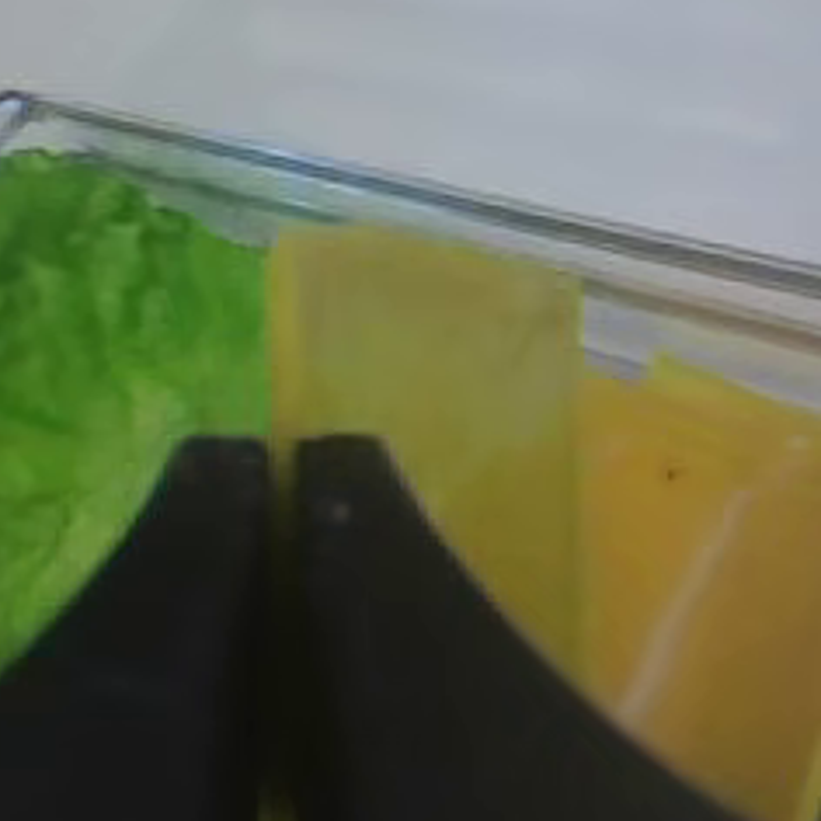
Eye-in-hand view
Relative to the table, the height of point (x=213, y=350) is 36 millimeters.
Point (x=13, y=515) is 44 millimeters above the table.
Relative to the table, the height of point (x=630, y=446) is 38 millimeters.
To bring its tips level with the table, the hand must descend 171 millimeters.
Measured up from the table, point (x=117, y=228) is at 49 millimeters.
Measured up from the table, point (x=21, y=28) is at 0 millimeters.
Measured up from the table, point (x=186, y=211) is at 41 millimeters.
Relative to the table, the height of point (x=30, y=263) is 59 millimeters.
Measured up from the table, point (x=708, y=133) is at 0 millimeters.
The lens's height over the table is 272 millimeters.
